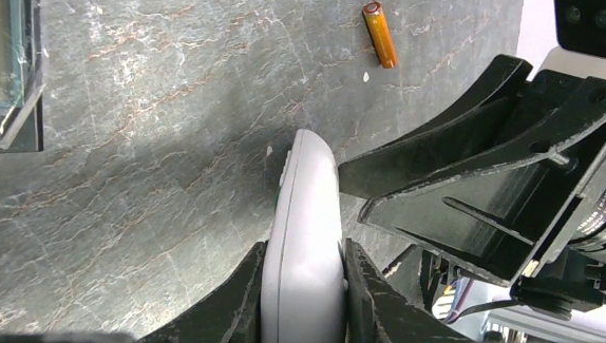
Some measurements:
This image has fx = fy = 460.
The spot at x=44, y=252 further away than the spot at x=273, y=141? Yes or no?

no

How far back from the lens is the spot at x=454, y=21 (inches)? Roughly is fine.

16 inches

What's the 3D distance the spot at x=44, y=252 to the spot at x=385, y=97 (inches)? Roughly is fine.

9 inches

Depth to the spot at x=38, y=100, please. (Unit: inches) Roughly is fine.

4 inches

